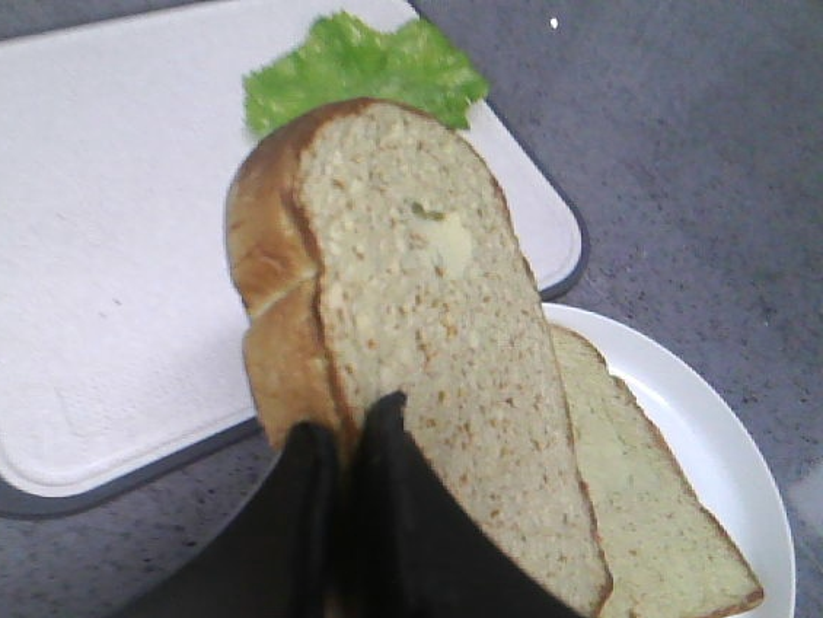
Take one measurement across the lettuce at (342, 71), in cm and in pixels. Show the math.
Physical size ≈ 12.8 cm
Opposite edges: (245, 76), (472, 66)
Apparent size = √((472 - 245)² + (76 - 66)²) = 227 px
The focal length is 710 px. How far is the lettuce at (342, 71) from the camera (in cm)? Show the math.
Depth = focal length × physical size / apparent size = 710 × 12.8 / 227 = 40.0 cm
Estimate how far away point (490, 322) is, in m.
0.17
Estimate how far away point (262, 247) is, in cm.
12.4
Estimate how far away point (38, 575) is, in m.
0.26
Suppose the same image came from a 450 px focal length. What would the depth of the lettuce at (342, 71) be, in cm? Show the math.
Depth = focal length × physical size / apparent size = 450 × 12.8 / 227 = 25.4 cm
